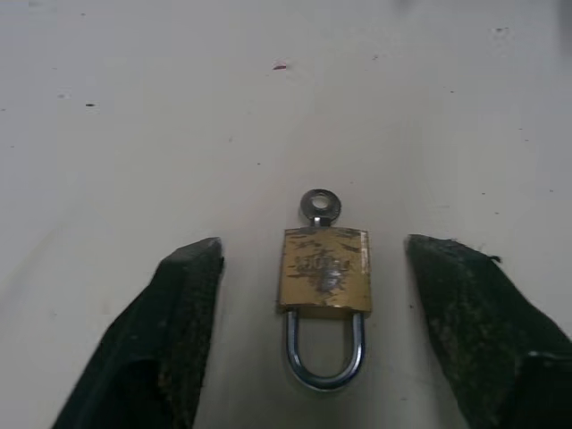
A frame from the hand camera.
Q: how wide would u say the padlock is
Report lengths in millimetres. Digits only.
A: 23
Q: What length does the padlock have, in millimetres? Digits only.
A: 57
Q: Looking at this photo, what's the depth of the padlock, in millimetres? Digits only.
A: 91
